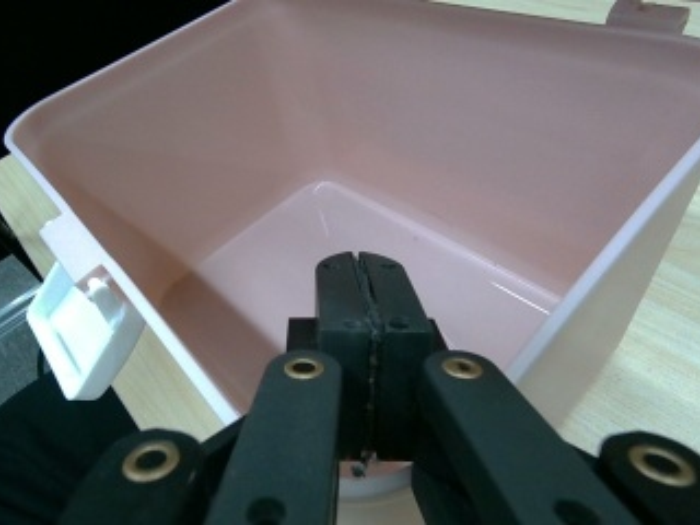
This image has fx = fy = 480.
What depth does the camera see the point at (392, 432) at, in cm? Answer in JSON.
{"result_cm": 8.1}
Depth reading at the point at (510, 283), in cm? Answer in JSON.
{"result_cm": 24.5}
Estimate how far from the lens the point at (591, 62) is. I need it in cm. Answer in JSON.
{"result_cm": 16.0}
Distance of the point at (685, 64) from the lens, in cm? Answer in JSON.
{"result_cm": 14.1}
What's the distance to the point at (296, 60) from the camera position, in cm? Answer in JSON.
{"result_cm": 26.1}
Check whether the distance from the camera to the point at (508, 95) exceeds 8 centimetres. Answer in JSON.
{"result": true}
dist the point at (296, 60) to the point at (392, 432), in cm? Answer in JSON.
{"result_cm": 23.1}
